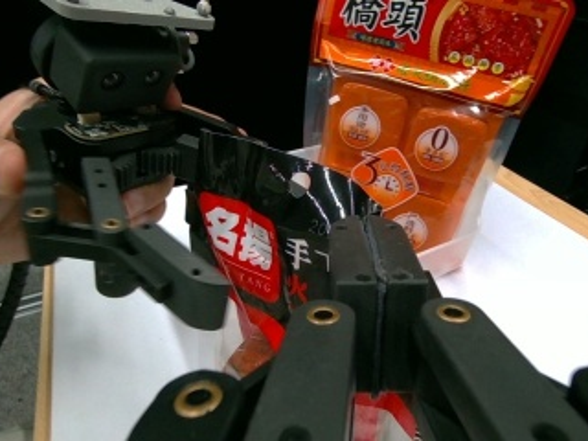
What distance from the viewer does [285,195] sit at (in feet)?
0.426

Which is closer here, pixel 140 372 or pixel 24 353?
pixel 140 372

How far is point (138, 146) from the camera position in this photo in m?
0.184

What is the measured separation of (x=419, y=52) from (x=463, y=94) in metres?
0.049

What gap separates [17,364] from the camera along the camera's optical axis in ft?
3.695

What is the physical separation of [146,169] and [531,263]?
1.193 ft

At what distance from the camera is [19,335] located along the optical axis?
3.962 feet

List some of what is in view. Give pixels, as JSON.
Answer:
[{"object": "glossy black-and-red plastic snack packet", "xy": [256, 247]}]

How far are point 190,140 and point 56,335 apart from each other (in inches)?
9.22

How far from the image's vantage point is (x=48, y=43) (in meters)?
0.161

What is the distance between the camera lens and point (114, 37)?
0.538 ft

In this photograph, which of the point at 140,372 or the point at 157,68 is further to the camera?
the point at 140,372

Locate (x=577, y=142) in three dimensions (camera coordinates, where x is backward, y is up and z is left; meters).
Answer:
(-1.365, 0.285, -1.036)

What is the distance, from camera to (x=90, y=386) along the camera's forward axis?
29.5cm

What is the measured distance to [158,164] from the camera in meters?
0.189

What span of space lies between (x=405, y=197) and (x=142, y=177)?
23.4 centimetres

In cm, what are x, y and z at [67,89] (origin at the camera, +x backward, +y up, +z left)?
(-16.4, 5.2, 8.9)

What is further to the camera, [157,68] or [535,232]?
[535,232]
